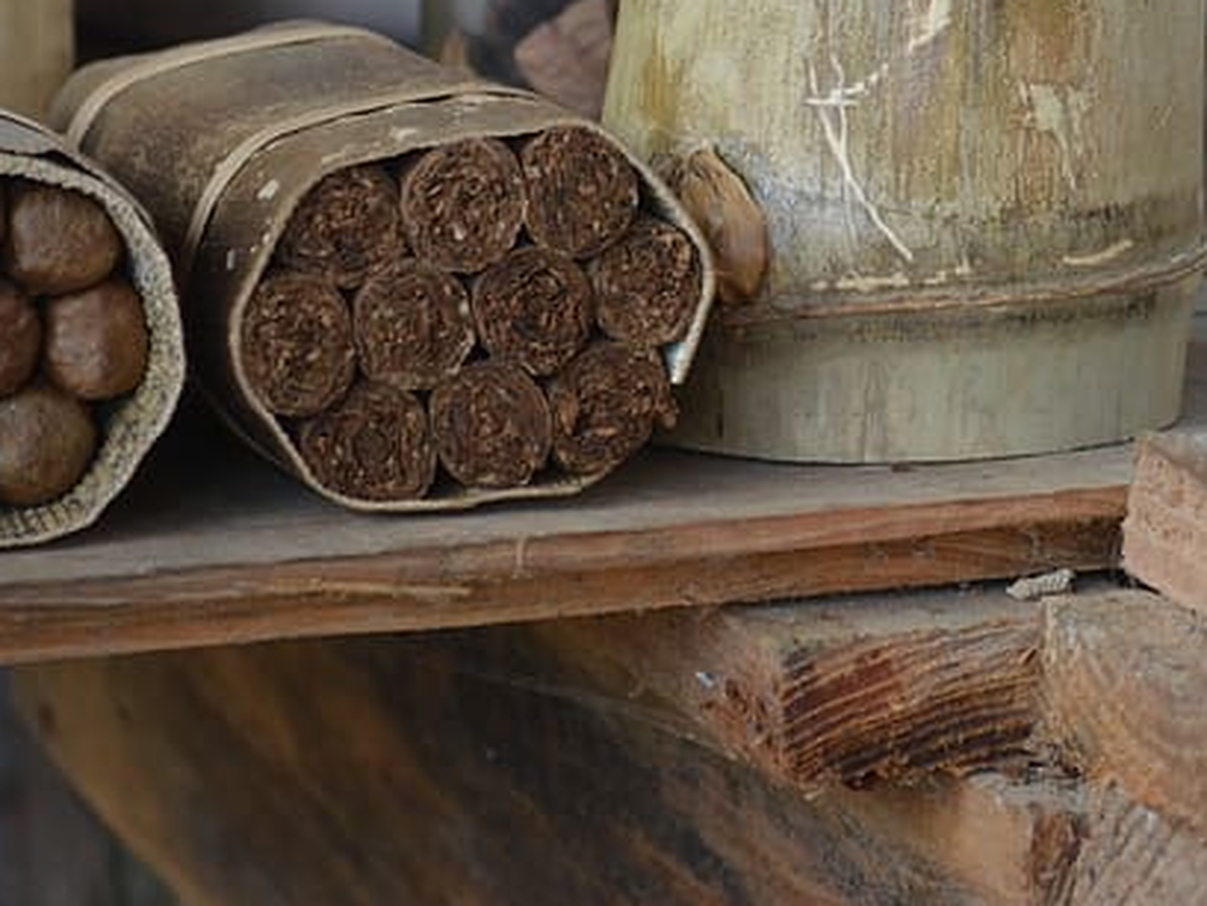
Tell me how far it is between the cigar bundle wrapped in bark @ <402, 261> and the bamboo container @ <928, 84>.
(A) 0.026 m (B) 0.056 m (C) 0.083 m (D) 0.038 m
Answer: (C) 0.083 m
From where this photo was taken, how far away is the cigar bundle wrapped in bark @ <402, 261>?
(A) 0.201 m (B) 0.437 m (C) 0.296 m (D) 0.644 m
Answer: (D) 0.644 m
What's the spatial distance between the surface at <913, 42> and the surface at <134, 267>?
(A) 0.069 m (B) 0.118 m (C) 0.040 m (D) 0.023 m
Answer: (B) 0.118 m
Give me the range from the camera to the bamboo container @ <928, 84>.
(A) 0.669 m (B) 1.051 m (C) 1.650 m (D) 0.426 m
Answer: (A) 0.669 m
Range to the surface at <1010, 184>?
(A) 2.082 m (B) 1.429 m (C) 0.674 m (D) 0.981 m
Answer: (C) 0.674 m
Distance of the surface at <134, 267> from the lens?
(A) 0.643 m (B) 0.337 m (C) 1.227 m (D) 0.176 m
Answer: (A) 0.643 m
